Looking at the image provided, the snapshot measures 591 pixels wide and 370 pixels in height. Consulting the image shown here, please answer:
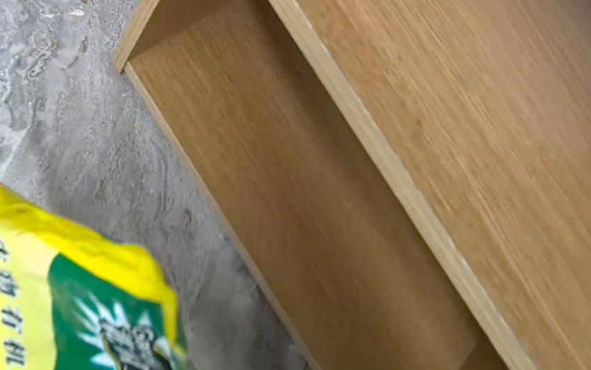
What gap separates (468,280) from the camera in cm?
19.6

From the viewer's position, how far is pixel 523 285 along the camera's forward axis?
20.7 cm

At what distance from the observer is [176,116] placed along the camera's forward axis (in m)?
0.31

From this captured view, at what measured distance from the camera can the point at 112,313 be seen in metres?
0.09

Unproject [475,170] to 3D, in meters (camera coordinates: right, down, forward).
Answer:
(0.066, -0.007, 0.205)

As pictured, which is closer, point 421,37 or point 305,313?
point 421,37

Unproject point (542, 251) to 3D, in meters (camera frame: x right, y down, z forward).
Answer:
(0.092, 0.022, 0.216)

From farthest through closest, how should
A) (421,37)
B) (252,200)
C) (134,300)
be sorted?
(252,200) → (421,37) → (134,300)

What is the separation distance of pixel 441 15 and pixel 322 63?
0.216 ft

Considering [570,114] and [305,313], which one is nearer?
[570,114]

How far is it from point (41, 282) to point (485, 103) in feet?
0.61

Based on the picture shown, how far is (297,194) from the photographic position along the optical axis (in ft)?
1.14

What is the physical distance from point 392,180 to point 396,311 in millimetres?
207

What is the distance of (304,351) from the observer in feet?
1.10

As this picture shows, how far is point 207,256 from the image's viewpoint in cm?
32.1

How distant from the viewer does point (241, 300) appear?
0.33m

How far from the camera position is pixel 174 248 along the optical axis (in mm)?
309

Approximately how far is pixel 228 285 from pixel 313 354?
6.8cm

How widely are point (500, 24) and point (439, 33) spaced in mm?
40

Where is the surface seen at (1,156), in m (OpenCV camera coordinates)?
(-0.179, -0.015, 0.257)

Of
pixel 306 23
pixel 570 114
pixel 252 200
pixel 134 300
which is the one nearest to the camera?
pixel 134 300

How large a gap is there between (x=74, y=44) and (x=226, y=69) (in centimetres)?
10.9
